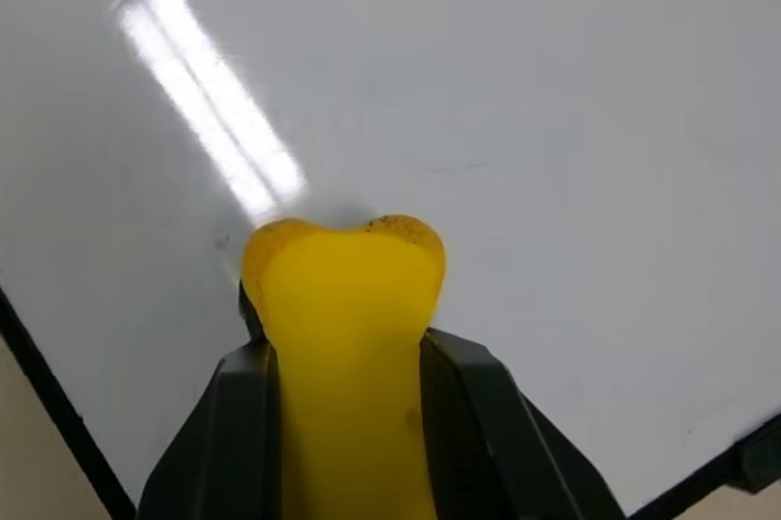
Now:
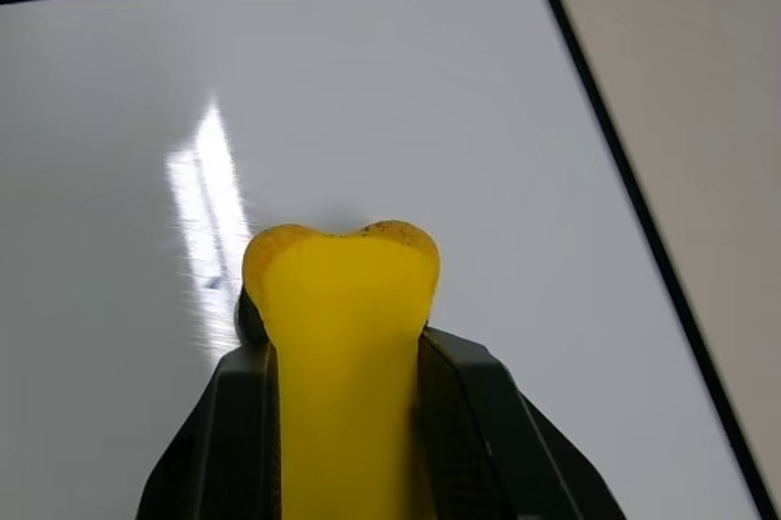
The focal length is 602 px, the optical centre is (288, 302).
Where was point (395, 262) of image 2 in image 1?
moved
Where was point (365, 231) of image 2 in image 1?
moved
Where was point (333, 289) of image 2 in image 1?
moved
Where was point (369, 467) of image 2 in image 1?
moved
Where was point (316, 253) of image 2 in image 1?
moved
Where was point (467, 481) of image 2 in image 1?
on the gripper
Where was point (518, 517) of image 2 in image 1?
on the gripper
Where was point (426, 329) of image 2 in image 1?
on the gripper
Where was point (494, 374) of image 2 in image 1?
on the gripper
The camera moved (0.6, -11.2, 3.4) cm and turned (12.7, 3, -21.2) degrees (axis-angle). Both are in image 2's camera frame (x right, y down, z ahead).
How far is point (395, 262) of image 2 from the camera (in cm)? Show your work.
Same point in image 1: it moved, so can't triangulate
Estimated depth ~ 9.8 cm
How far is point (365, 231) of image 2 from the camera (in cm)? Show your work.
Same point in image 1: it moved, so can't triangulate
Estimated depth ~ 10.2 cm
